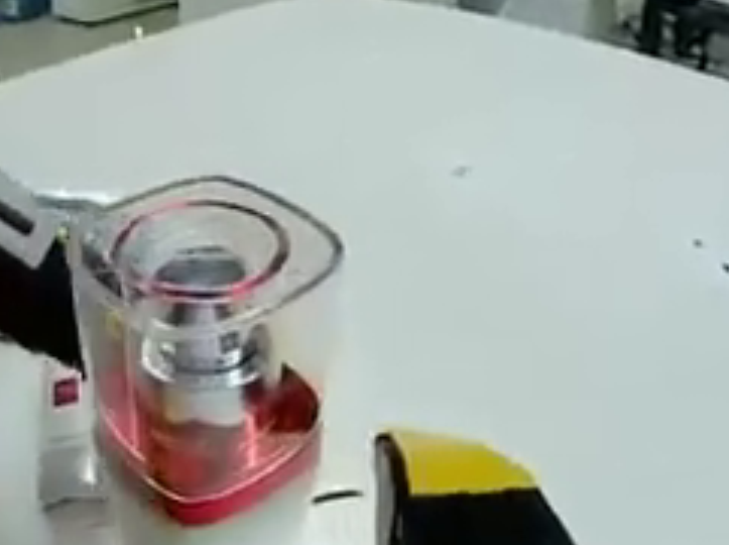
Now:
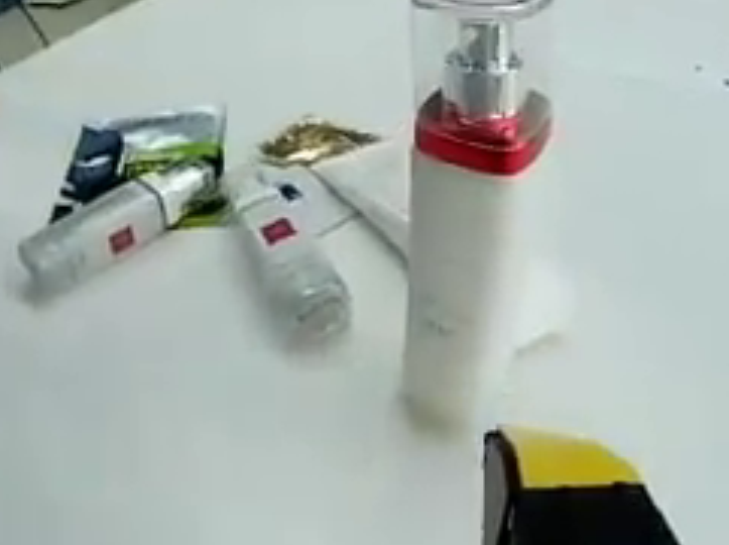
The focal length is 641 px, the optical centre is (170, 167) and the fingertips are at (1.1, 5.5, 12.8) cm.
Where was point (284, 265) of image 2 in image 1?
[69, 436]
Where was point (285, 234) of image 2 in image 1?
[70, 400]
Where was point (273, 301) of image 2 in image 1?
[44, 470]
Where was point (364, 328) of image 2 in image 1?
out of view
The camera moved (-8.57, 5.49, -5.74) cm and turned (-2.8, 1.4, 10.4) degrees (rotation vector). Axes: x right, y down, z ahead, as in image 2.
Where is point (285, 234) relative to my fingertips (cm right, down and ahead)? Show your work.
In image 1: (70, 400)
Lens distortion: small
Without the rotation = (70, 400) rotated by (2.8, -1.4, -10.4) degrees = (96, 381)
Disparity in x = 96 − 285 = -189 px
Pixels from centre = 96 − 170 = -74 px
Depth = (focal length × move right − pixels from centre × move ahead) / disparity = (641 × (-8.57) − (-74) × (-5.74)) / (-189) = (-5493.37 − 424.76) / (-189) = -5918.13 / (-189) = 31.3 cm
Right of the camera = (x − centre x) × depth / focal length = (285 − 170) × 31.3 / 641 = 5.6 cm
Down from the camera = (y − centre y) × depth / focal length = (234 − 167) × 31.3 / 641 = 3.3 cm
Offset = (right, down, depth) − fingertips = (5.6, 3.3, 31.3) − (1.1, 5.5, 12.8) = (4.5, -2.2, 18.5) cm
Would closing now pinch that exact spot? no
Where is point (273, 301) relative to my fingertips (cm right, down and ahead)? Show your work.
In image 1: (44, 470)
Lens distortion: large, but it mostly cancels out here
Without the rotation = (44, 470) rotated by (2.8, -1.4, -10.4) degrees = (84, 452)
Disparity in x = 84 − 273 = -189 px
Pixels from centre = 84 − 170 = -86 px
Depth = (focal length × move right − pixels from centre × move ahead) / disparity = (641 × (-8.57) − (-86) × (-5.74)) / (-189) = (-5493.37 − 493.64) / (-189) = -5987.01 / (-189) = 31.7 cm
Right of the camera ≈ 5.2 cm
Down from the camera ≈ 6.7 cm
Offset = (right, down, depth) − fingertips = (5.2, 6.7, 31.7) − (1.1, 5.5, 12.8) = (4.1, 1.2, 18.9) cm
Would closing now pinch that exact spot? no
